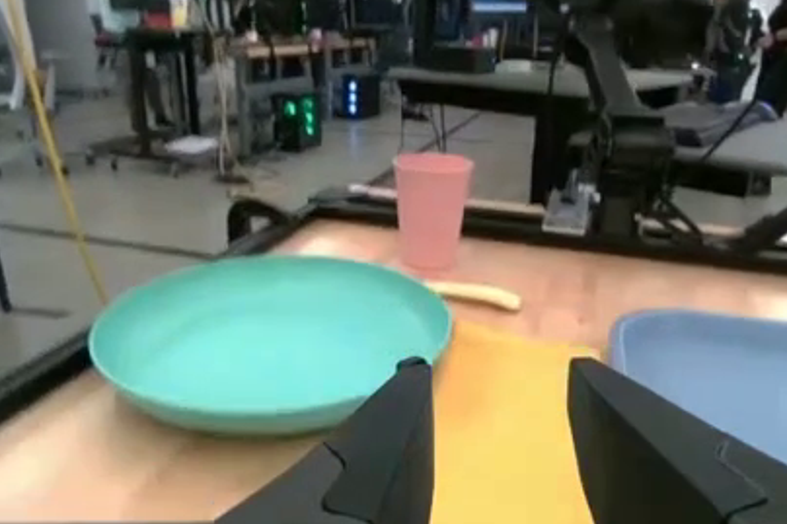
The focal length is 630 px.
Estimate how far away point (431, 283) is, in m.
0.599
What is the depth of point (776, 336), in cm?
52.0
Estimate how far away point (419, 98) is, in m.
1.297
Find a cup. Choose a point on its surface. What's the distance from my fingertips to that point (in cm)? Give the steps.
Where the fingertips would meet: at (496, 379), depth ≈ 11.0 cm
Cup: at (429, 174), depth ≈ 61.2 cm
Ahead = object depth - fingertip depth = 61.2 - 11.0 = 50.2 cm
Right of the fingertips ≈ -1.8 cm
Down from the fingertips ≈ -11.1 cm
Distance = √(ahead² + right² + down²) = √(50.2² + (-1.8)² + (-11.1)²) = 51.4 cm
